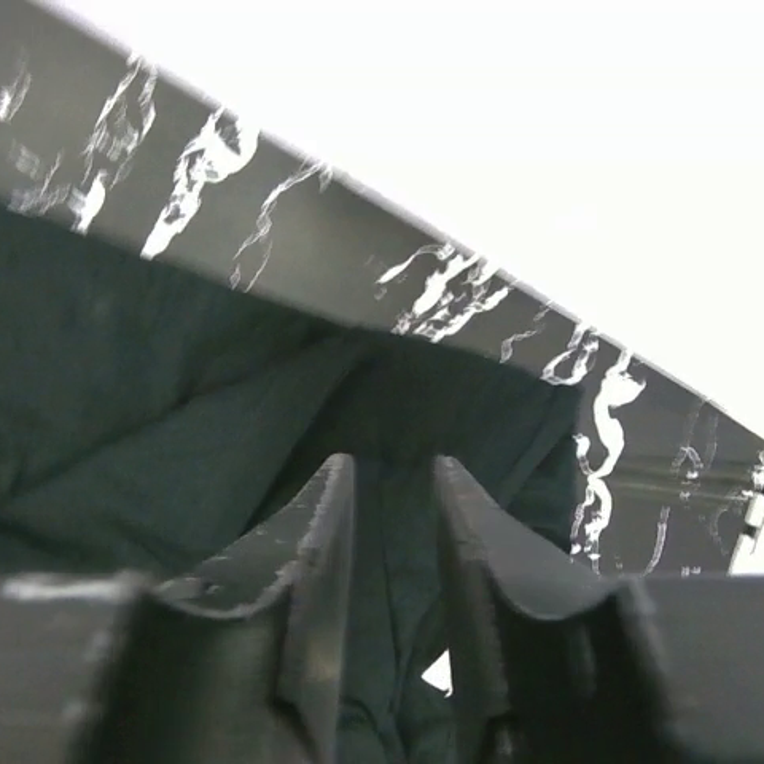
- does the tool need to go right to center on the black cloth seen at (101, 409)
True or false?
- False
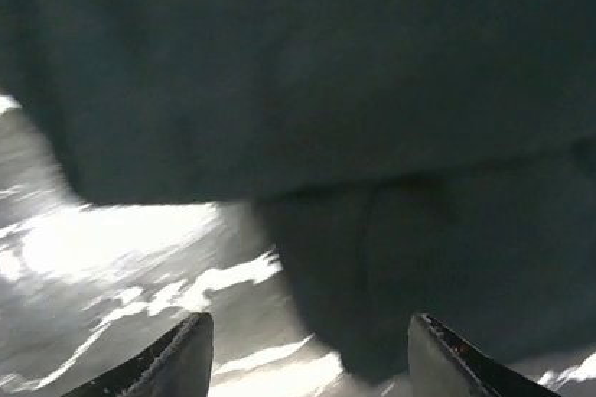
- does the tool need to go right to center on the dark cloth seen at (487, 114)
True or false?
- True
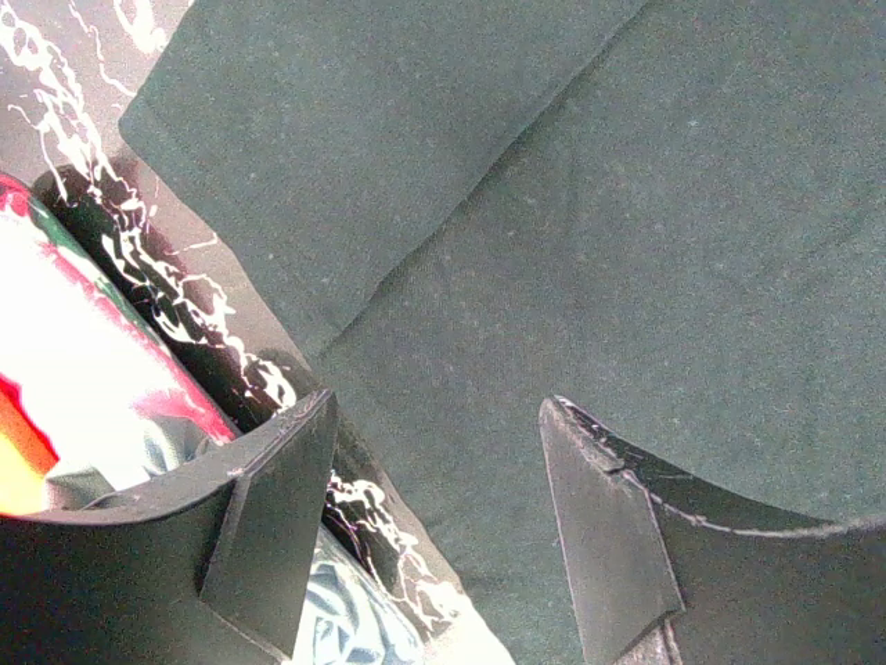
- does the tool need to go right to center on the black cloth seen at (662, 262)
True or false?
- True
